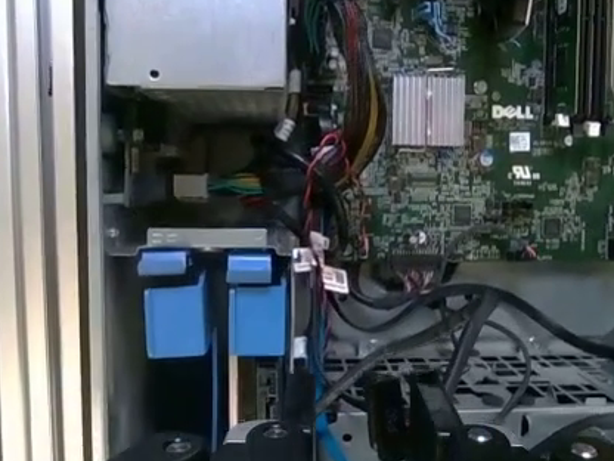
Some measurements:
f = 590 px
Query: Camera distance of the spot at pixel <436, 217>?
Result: Depth: 365 mm.
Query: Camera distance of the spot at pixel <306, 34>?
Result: Depth: 318 mm.
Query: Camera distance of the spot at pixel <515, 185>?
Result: Depth: 367 mm.
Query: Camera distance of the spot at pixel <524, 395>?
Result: Depth: 309 mm.
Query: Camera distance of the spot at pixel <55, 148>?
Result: Depth: 361 mm.
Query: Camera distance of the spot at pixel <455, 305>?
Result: Depth: 379 mm.
